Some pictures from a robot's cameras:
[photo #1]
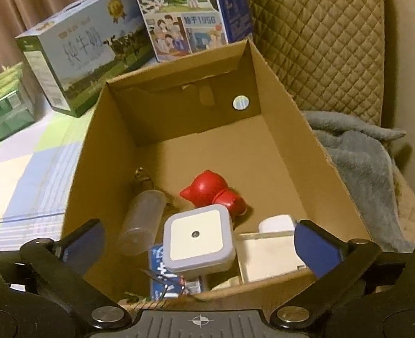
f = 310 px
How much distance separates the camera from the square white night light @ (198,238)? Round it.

0.29 metres

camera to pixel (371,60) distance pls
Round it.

0.70 metres

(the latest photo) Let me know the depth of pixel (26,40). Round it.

0.52 metres

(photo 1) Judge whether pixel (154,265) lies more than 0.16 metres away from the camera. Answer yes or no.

yes

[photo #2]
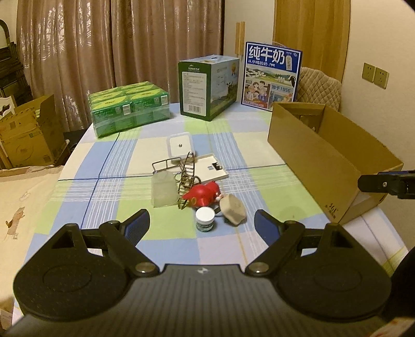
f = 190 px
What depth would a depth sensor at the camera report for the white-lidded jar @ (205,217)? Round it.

0.31 metres

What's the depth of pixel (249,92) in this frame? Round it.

0.75 metres

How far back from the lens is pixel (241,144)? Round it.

0.54 metres

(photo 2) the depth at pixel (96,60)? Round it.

1.24 metres

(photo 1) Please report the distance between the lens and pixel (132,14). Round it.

0.65 metres

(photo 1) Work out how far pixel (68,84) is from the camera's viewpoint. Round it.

0.58 metres

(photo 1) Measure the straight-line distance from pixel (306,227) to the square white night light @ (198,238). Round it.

0.18 metres

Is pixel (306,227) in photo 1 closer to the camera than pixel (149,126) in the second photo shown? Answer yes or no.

yes

